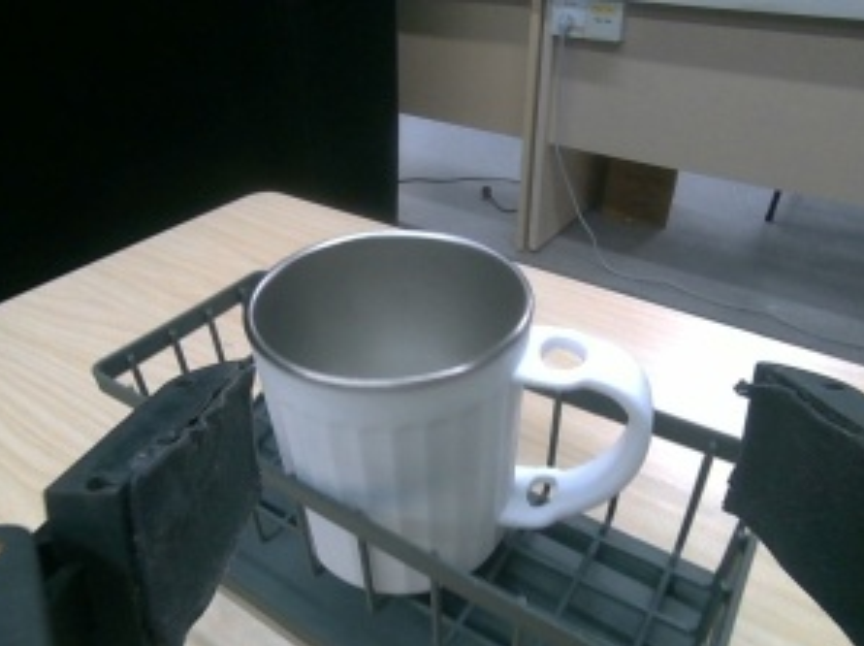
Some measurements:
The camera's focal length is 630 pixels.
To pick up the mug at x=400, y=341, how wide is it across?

The mug at x=400, y=341: about 0.09 meters.

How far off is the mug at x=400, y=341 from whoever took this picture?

Depth: 0.23 meters.

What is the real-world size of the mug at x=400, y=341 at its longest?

About 0.13 meters.

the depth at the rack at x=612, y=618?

Estimated at 0.23 meters.

